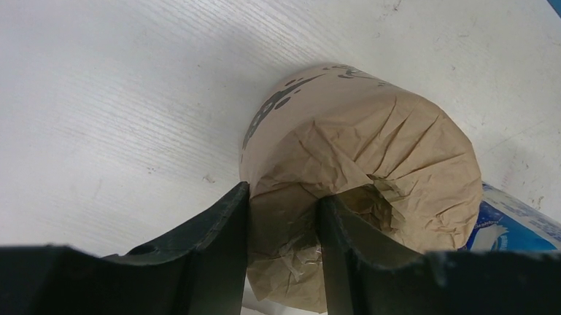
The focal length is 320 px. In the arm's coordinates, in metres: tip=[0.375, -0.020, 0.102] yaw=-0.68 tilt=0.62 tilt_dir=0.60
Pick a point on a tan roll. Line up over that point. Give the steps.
Tan roll: pixel (368, 147)
Going straight down, the gripper lands at: (285, 190)
Gap right in the image ≈ 0.028 m
Gap up in the image ≈ 0.027 m
Image right, in the arm's axes = (cos(yaw), sin(yaw)) = (cos(-0.68), sin(-0.68)) = (0.778, -0.629)
Image up, in the arm's axes = (-sin(yaw), cos(yaw)) = (0.629, 0.778)
Move = gap right × image right + gap up × image up = 0.028 × (0.778, -0.629) + 0.027 × (0.629, 0.778) = (0.039, 0.003) m
Target = tip + move = (0.375, -0.020) + (0.039, 0.003) = (0.414, -0.017) m
Length of the move = √(0.039² + 0.003²) = 0.039 m
Lined up before moving (within 0.02 m)? 0.039 ≥ 0.02, so no
